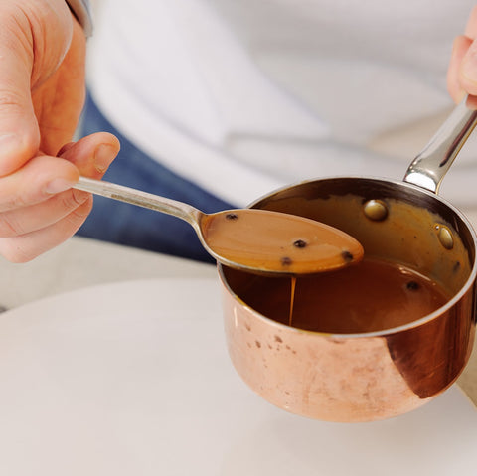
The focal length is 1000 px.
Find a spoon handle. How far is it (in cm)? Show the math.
Pixel: (141, 199)
Edge pixels: (79, 181), (200, 217)
Size in the image = √((200 − 79)² + (217 − 181)²) = 126 px
True size ≈ 5.0 cm
Depth = focal length × true size / size in the image = 1000 × 5.0 / 126 = 39.7 cm
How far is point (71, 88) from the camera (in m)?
0.496
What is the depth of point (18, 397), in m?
0.420
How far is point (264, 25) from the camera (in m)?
0.482
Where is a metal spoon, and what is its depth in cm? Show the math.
Pixel: (249, 235)
Edge pixels: (75, 187), (361, 258)
Size in the image = √((361 − 75)² + (258 − 187)²) = 295 px
True size ≈ 11.5 cm
Depth = focal length × true size / size in the image = 1000 × 11.5 / 295 = 39.0 cm
